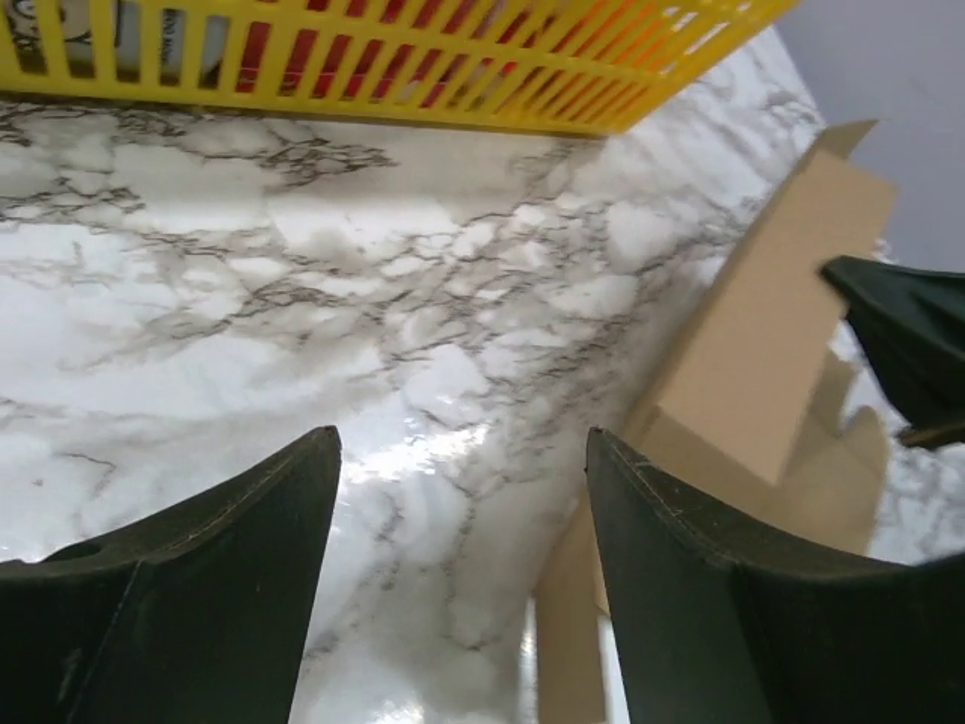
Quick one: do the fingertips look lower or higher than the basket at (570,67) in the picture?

Lower.

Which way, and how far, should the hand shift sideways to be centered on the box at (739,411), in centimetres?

9.8 cm to the right.

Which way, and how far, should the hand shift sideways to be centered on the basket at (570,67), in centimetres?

5.0 cm to the right.

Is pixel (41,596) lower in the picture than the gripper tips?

Yes.

